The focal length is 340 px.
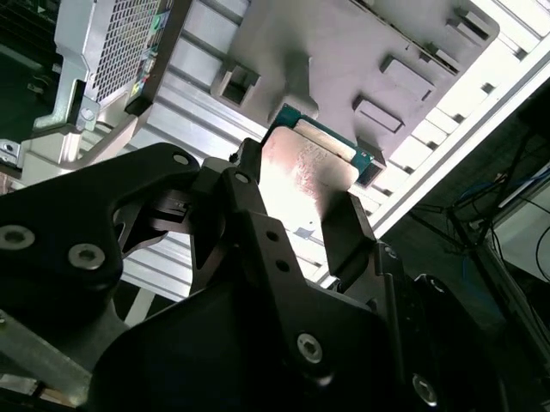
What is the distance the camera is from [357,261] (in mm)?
127

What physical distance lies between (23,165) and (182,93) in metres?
0.183

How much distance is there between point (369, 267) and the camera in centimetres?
11.6

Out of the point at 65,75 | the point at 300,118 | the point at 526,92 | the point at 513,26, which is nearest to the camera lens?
the point at 300,118

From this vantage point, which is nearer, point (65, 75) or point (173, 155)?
point (173, 155)

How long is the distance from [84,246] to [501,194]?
1.367 metres

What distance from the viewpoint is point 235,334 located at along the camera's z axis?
6.9 centimetres

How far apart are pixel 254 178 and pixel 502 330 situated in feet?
7.561

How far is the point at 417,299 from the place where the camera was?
3.80 inches

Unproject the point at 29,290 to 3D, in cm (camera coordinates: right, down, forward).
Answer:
(-4.2, 1.5, 5.8)

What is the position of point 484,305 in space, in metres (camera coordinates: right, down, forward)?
(1.104, 0.535, 1.768)

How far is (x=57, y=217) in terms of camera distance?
6.9 centimetres

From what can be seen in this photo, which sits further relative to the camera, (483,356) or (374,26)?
(374,26)

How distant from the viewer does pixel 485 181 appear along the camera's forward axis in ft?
4.434

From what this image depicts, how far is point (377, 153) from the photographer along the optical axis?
0.387 metres

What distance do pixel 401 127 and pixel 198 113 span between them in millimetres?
230

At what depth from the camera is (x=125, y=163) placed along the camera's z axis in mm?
94

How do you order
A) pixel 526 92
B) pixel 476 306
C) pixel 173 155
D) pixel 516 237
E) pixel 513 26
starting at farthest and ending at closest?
1. pixel 476 306
2. pixel 516 237
3. pixel 526 92
4. pixel 513 26
5. pixel 173 155

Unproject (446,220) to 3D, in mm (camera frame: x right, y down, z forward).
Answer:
(669, 65, 1313)

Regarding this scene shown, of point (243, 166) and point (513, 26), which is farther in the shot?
point (513, 26)

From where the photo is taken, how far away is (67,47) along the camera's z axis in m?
0.197

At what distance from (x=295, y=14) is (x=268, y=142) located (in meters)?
0.243

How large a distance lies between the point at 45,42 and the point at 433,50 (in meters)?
0.384
